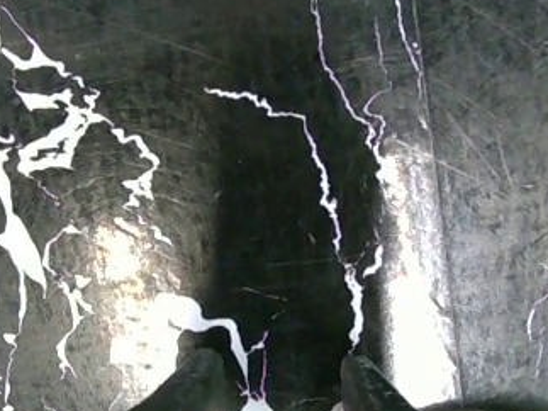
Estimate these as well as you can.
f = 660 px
### Let me know the depth of the point at <428, 90>. Measure in cm.
Approximately 13.9 centimetres

### How far is the point at <448, 199> from me, looking through this camera, in cm?
Approximately 14.2 centimetres

### Depth of the point at <402, 247> from the viewer, in cm?
Approximately 14.4 centimetres

### The point at <494, 97> is how far from the camera, in cm?
Approximately 13.9 centimetres

### What's the camera depth reading for the point at <72, 296>, in cm?
Approximately 14.8 centimetres

